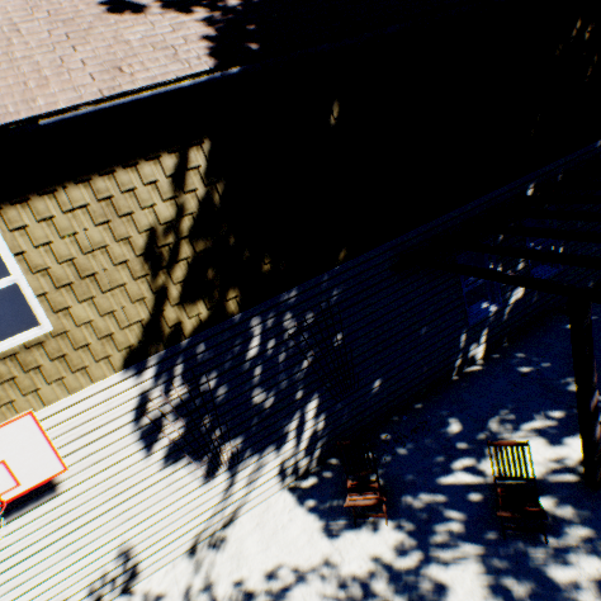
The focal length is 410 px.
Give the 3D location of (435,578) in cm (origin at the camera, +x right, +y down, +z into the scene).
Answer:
(175, 365, 570)

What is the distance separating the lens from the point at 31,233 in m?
4.92

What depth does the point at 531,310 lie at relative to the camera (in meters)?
9.87

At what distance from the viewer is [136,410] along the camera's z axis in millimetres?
6088

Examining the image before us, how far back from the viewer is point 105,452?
6026 mm

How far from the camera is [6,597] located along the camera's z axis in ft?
19.2

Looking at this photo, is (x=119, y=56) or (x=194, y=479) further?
(x=194, y=479)

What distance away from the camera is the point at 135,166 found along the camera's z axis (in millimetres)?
5285

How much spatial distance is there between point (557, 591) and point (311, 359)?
4.29 metres

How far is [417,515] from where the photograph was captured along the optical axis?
655 cm

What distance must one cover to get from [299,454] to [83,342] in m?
4.34

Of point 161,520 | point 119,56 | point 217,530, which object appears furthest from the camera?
point 217,530

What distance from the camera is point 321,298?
23.4 ft

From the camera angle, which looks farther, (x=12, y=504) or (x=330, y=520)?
(x=330, y=520)

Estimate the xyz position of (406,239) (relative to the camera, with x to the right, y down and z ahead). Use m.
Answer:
(1.96, -1.17, 7.70)

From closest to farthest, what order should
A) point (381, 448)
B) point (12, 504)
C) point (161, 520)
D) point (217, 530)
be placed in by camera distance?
point (12, 504) < point (161, 520) < point (217, 530) < point (381, 448)

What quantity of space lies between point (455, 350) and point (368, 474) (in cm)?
330

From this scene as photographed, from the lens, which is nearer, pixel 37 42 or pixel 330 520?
pixel 37 42

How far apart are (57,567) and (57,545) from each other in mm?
363

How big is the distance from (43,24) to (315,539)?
8.92 metres

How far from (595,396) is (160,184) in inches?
253

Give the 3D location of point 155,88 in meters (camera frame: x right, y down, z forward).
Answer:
(-1.88, -2.75, 4.98)

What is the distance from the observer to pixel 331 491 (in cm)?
737
